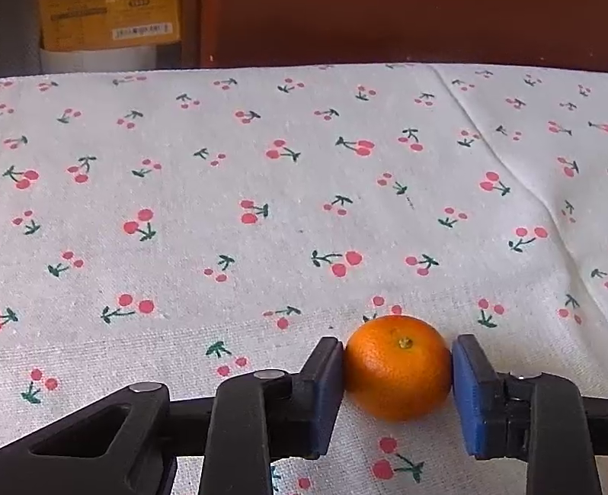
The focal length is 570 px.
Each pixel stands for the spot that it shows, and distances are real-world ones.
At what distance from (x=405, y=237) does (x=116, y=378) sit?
12.2cm

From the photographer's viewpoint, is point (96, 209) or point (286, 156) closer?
point (96, 209)

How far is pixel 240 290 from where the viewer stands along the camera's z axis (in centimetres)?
19.9

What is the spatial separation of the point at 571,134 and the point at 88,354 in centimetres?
26.4

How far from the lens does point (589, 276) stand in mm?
213

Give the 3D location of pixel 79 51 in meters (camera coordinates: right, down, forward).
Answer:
(-0.204, -0.166, 0.456)

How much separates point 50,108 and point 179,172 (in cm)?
9.0

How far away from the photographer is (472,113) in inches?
11.53

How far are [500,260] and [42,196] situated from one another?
19.0 cm

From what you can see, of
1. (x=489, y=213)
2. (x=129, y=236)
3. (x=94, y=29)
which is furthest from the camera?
(x=94, y=29)

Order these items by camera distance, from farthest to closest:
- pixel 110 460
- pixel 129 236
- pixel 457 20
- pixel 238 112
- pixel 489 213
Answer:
pixel 457 20 → pixel 238 112 → pixel 489 213 → pixel 129 236 → pixel 110 460

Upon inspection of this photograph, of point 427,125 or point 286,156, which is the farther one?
point 427,125

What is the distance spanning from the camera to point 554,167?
0.847 feet

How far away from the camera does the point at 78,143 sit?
0.250m

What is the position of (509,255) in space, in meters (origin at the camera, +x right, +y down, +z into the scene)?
(0.081, 0.004, 0.214)

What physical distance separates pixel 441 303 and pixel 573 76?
9.42 inches

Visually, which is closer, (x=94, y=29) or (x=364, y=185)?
(x=364, y=185)

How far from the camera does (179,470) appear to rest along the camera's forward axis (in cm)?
14.8

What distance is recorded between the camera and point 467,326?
0.637ft

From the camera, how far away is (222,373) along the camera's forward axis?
175 millimetres

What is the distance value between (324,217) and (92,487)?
0.554 ft

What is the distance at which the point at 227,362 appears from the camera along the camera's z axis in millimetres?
178

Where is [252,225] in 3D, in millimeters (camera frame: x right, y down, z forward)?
(-20, -8, 222)
